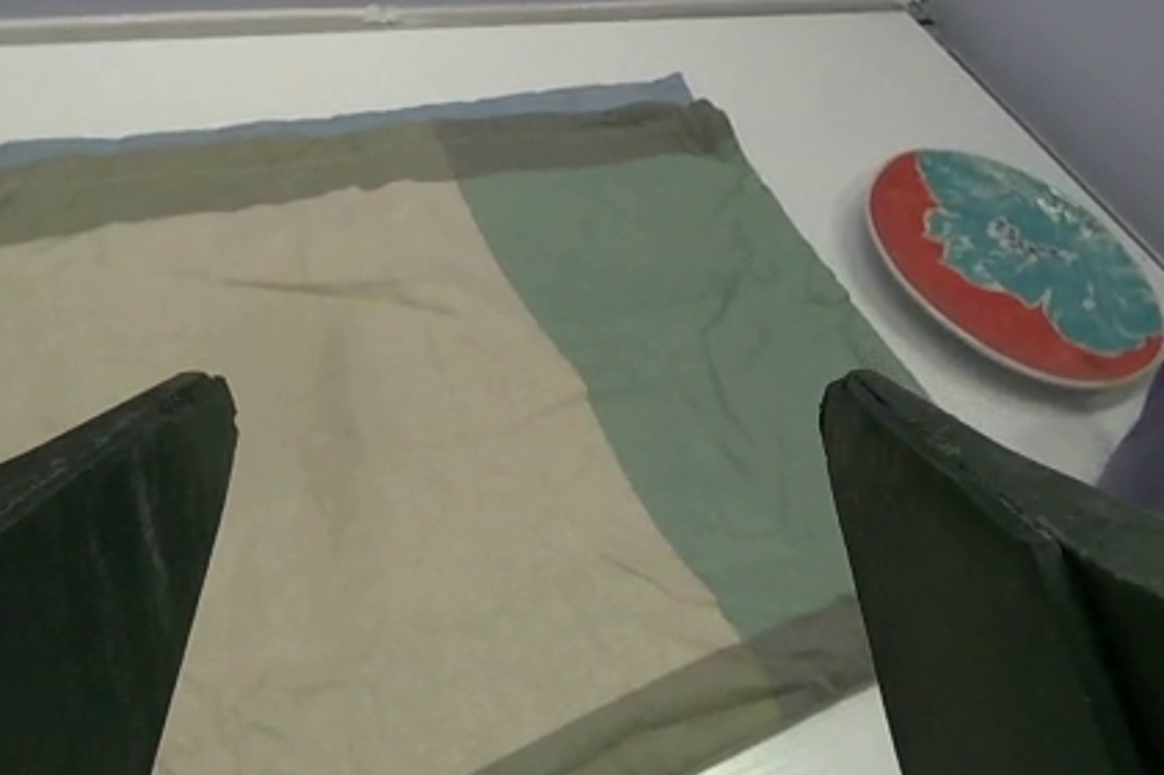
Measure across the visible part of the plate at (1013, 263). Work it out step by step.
Actual size ≈ 21.0 cm
Edge pixels: (877, 176), (1155, 361)
Size in the image = √((1155 − 877)² + (361 − 176)²) = 334 px
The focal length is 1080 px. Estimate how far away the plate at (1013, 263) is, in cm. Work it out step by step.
Depth = focal length × actual size / size in the image = 1080 × 21.0 / 334 = 67.9 cm
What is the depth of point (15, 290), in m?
0.501
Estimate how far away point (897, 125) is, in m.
0.837
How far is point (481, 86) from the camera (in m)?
0.721
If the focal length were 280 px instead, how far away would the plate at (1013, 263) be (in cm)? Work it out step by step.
Depth = focal length × actual size / size in the image = 280 × 21.0 / 334 = 17.6 cm
